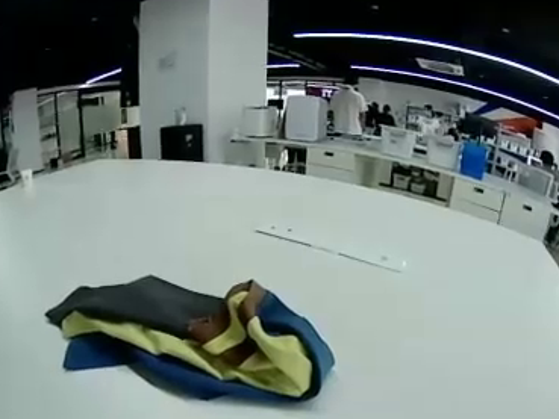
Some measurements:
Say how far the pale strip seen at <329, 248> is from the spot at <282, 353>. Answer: It's about 34.7 centimeters.
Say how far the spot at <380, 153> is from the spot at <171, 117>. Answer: It's about 196.0 centimeters.
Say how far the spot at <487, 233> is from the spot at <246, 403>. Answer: It's about 86.6 centimeters.
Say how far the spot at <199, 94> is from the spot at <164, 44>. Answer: It's about 77.1 centimeters.
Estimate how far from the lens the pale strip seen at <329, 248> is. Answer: Looks like 58.3 centimeters.
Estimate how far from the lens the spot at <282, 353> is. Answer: About 25.2 centimeters from the camera.
